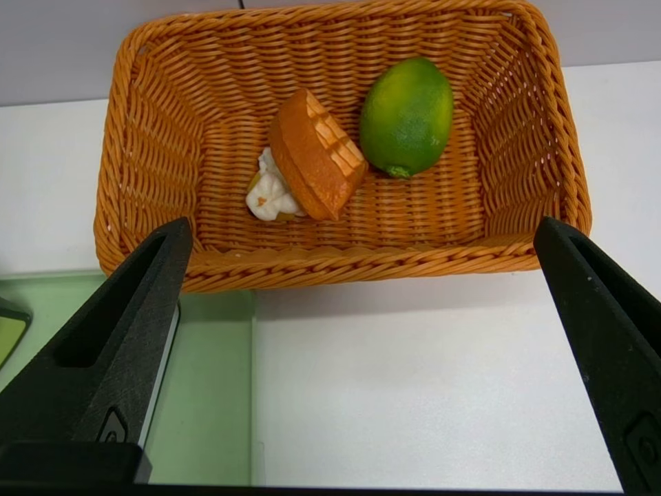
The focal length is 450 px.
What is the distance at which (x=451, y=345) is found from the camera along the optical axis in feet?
1.069

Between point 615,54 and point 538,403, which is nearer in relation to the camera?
point 538,403

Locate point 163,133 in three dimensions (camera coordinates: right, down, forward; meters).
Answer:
(-0.123, -0.084, 0.326)

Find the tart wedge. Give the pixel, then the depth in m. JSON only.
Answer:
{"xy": [312, 155], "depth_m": 0.281}

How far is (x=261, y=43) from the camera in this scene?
32.5 cm

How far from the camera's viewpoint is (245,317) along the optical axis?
33.6cm

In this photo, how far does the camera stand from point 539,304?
333mm

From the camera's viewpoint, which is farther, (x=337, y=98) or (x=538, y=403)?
(x=337, y=98)

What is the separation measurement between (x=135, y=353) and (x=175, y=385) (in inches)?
10.44

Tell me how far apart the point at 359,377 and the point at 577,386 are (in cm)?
15.2

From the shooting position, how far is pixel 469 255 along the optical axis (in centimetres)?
25.3

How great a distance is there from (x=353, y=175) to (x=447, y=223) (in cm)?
9.1

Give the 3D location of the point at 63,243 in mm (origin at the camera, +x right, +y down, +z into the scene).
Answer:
(-220, -4, 362)

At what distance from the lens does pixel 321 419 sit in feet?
1.028

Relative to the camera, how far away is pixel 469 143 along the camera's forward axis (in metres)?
0.356

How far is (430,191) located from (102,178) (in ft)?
0.759

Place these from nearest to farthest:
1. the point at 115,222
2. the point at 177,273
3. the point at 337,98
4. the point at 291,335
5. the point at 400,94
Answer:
the point at 177,273
the point at 115,222
the point at 400,94
the point at 291,335
the point at 337,98

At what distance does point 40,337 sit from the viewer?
0.337m
